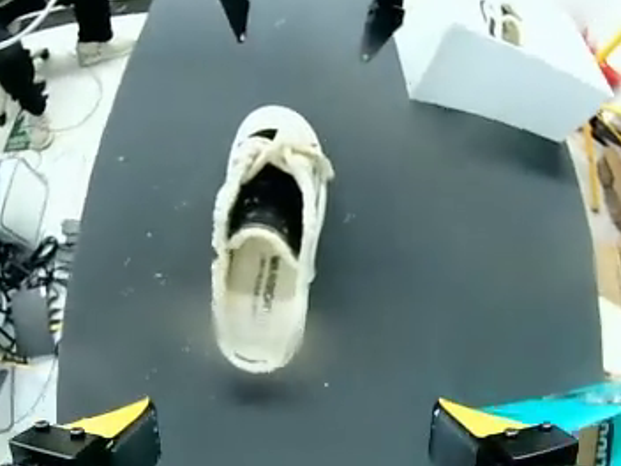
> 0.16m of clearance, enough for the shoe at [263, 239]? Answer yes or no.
yes
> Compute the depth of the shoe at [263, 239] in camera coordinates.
~29cm
